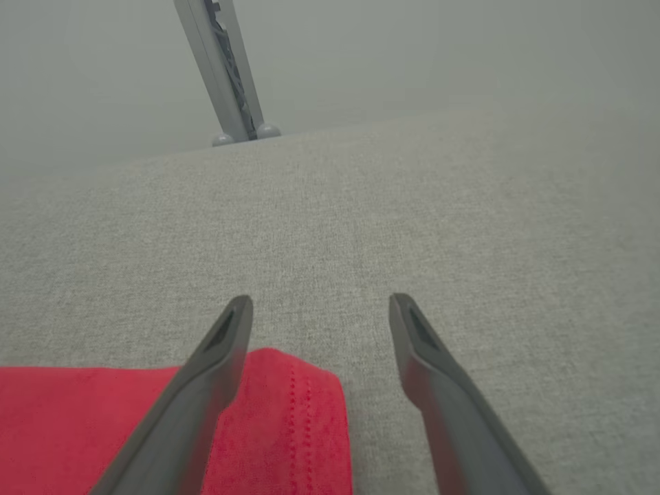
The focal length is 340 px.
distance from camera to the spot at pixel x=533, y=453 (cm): 10
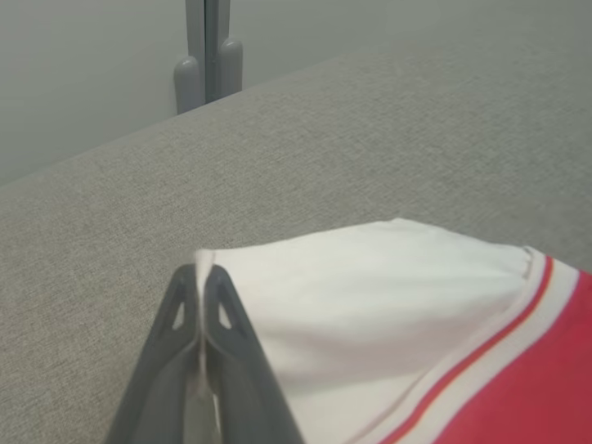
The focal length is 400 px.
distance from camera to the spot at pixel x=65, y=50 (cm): 41
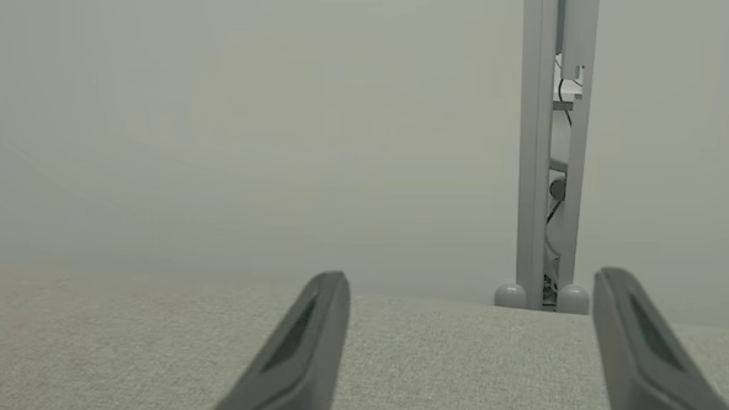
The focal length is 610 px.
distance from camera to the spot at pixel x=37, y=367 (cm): 38
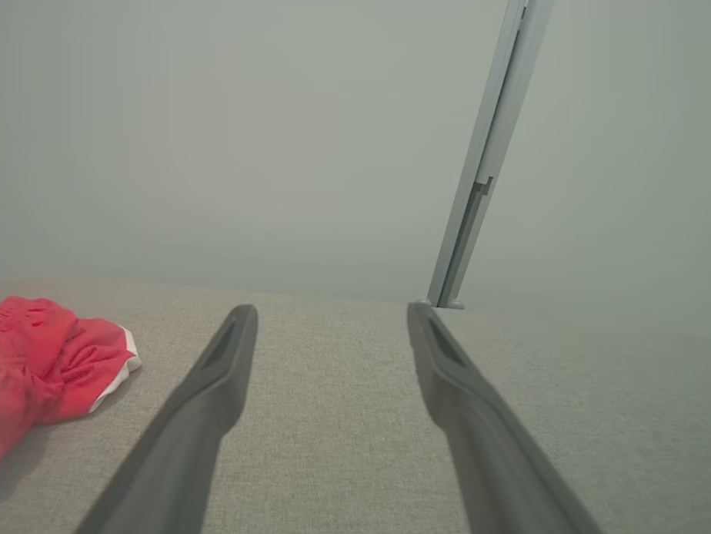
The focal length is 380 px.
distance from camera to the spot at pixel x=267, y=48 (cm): 58
